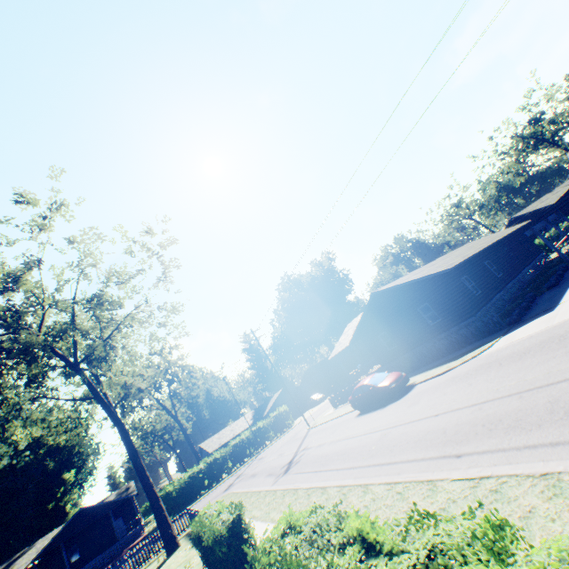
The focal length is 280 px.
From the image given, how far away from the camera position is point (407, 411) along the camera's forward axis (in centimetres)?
1336

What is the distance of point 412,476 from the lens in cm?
776

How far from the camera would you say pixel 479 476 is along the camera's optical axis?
5855 mm

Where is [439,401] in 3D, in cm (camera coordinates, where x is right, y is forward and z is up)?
(641, 1176, -483)

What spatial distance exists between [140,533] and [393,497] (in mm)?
46816

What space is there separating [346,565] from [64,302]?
19.3 meters

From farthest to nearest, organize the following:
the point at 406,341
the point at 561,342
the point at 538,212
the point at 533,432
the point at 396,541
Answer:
the point at 538,212, the point at 406,341, the point at 561,342, the point at 533,432, the point at 396,541

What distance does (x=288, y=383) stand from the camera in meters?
73.4

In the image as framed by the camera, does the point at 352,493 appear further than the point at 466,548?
Yes

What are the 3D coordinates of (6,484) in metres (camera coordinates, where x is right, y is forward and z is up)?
(-42.94, 43.97, -30.98)

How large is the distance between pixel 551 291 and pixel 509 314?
2493 millimetres

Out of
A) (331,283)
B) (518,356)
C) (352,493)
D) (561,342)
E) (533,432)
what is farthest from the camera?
(331,283)

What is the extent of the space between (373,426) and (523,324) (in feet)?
29.5

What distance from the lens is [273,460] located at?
2481 cm

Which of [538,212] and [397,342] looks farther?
[538,212]

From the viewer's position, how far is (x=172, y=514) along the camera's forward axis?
109 ft

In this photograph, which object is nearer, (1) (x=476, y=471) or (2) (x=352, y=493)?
(1) (x=476, y=471)

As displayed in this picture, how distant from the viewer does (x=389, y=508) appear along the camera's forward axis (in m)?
6.83

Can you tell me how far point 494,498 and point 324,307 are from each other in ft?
213

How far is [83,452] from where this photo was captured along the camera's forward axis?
209 ft

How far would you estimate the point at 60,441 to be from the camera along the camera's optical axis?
53594 millimetres

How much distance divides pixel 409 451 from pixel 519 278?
77.2ft

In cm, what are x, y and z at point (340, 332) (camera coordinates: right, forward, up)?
(1494, 7650, -1279)
